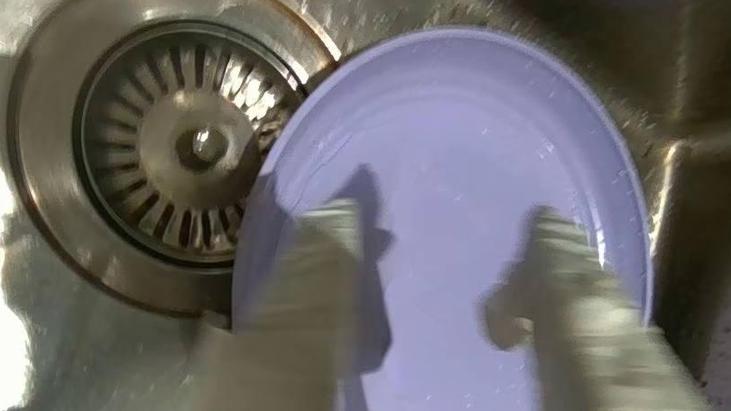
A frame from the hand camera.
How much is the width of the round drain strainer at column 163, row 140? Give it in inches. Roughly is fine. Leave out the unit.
2
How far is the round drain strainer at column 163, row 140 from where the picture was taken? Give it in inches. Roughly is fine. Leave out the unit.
8
